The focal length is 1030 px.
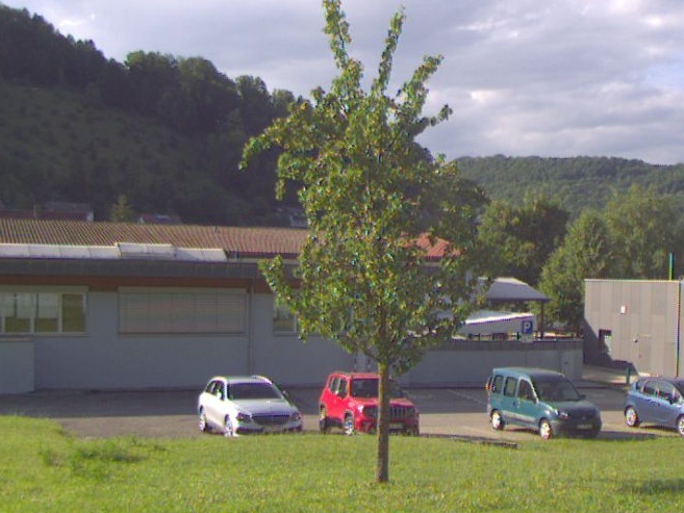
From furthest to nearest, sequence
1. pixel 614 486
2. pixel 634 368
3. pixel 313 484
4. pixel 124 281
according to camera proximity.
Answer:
pixel 634 368, pixel 124 281, pixel 313 484, pixel 614 486

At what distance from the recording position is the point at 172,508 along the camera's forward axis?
1040cm

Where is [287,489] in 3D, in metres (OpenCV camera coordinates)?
(-0.63, 2.63, 11.91)

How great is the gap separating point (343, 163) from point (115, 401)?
22827mm

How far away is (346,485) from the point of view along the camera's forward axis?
12212mm

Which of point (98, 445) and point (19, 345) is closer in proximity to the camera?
point (98, 445)

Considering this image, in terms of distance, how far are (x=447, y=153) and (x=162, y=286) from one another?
84.4 feet

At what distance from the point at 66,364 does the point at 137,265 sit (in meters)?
4.43

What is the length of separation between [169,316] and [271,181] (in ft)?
90.5

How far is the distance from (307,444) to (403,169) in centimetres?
644

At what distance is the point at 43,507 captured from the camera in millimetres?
10352

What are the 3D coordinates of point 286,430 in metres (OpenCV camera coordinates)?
(-1.12, 3.43, 20.95)

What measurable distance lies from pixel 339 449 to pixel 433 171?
18.0 feet

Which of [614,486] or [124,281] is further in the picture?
[124,281]

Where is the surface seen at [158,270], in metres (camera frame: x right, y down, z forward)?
(-6.99, 0.52, 39.49)

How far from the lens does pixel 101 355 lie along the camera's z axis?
38701 millimetres

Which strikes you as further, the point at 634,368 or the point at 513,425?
the point at 634,368

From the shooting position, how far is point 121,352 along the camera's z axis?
128 ft

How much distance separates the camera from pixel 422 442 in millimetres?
18542

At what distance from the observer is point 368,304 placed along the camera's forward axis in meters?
13.6

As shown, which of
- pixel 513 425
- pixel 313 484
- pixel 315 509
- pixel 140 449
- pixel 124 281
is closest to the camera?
pixel 315 509

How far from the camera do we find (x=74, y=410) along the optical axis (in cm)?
3052

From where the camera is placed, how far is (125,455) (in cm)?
1750
